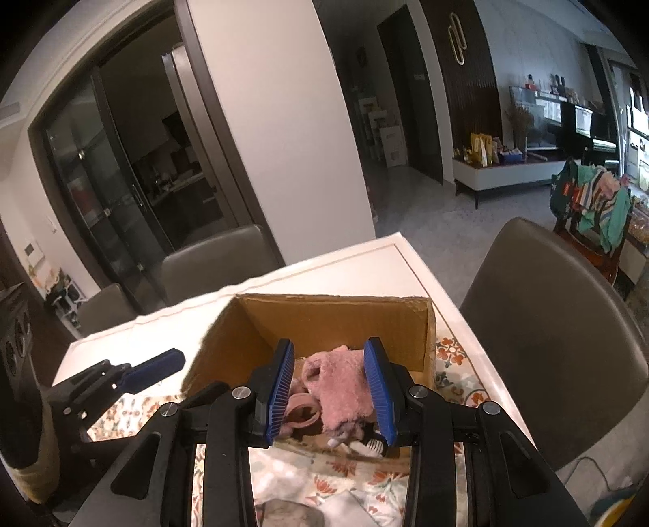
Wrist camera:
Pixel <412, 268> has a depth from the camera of 47.2 cm.
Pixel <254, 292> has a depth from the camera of 54.5 cm.
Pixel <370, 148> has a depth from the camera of 331.6 cm.
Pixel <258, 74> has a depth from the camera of 84.9 cm.
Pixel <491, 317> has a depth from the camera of 35.3 cm.
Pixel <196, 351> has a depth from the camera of 44.8 cm.
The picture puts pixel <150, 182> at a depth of 280.9 cm.
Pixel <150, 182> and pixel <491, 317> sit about 408.5 cm from each other.
